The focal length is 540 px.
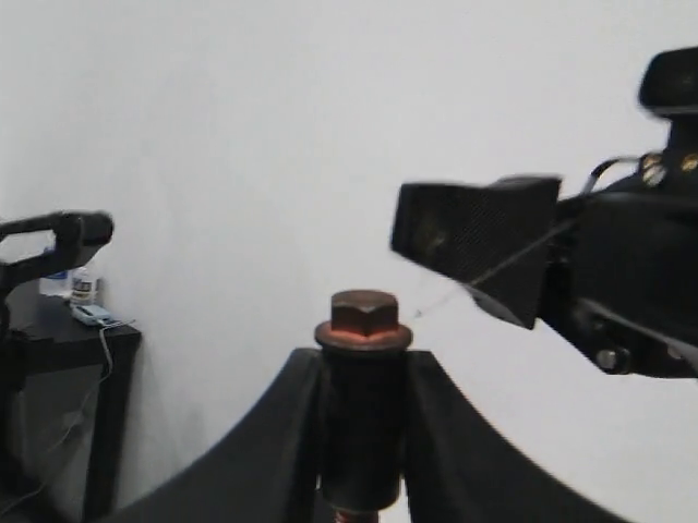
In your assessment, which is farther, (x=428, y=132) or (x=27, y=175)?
(x=27, y=175)

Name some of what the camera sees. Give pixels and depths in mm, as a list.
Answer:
- bolt (362, 316): 105 mm

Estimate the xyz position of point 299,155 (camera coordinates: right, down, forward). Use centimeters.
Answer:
(-8.5, -13.9, 89.9)

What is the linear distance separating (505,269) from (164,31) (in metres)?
1.07

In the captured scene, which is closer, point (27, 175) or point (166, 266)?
point (166, 266)

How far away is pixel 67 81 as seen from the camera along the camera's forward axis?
1.29 meters

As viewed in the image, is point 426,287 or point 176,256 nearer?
point 426,287

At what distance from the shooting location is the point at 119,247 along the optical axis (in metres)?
1.24

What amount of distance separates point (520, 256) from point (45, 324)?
121.1cm

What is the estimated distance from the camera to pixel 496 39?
0.68m

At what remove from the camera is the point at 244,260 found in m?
1.01

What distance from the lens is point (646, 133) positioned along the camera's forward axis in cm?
60.2

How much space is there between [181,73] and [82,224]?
0.37m

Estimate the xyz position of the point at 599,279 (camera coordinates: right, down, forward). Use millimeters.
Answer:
(80, 13, 174)

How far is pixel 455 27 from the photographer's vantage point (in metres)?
0.71

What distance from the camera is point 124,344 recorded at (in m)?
1.25

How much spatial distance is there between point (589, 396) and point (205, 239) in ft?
2.42

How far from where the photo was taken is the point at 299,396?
9.3 centimetres
